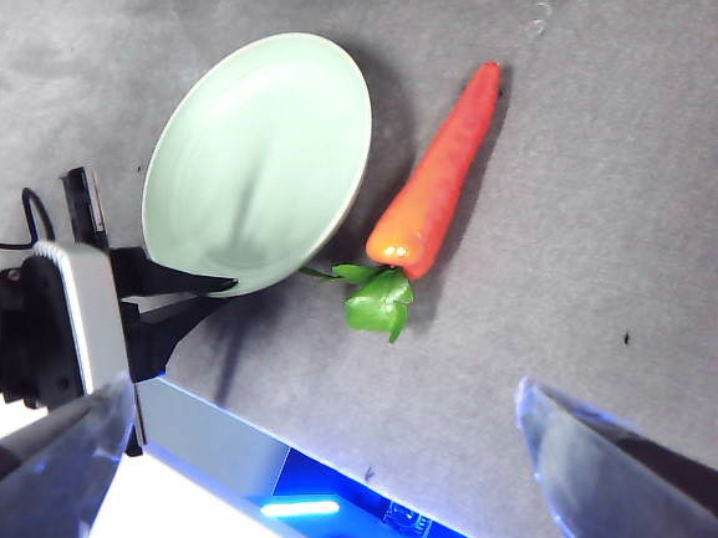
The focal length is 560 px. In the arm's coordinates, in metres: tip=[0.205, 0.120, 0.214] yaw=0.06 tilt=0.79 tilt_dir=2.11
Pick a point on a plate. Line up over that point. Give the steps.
Plate: pixel (259, 163)
Where the gripper would land: (482, 435)
Error right in the image ≈ -0.151 m
Error up in the image ≈ 0.201 m
Image right, in the arm's axes = (cos(yaw), sin(yaw)) = (cos(0.06), sin(0.06)) = (0.998, 0.060)
Image up, in the arm's axes = (-sin(yaw), cos(yaw)) = (-0.060, 0.998)
Move = error right × image right + error up × image up = -0.151 × (0.998, 0.060) + 0.201 × (-0.060, 0.998) = (-0.163, 0.192) m
Goal = tip + move = (0.205, 0.120) + (-0.163, 0.192) = (0.042, 0.312) m
Length of the move = √((-0.163)² + 0.192²) = 0.252 m
Lined up before moving (within 0.02 m)? 0.252 ≥ 0.02, so no
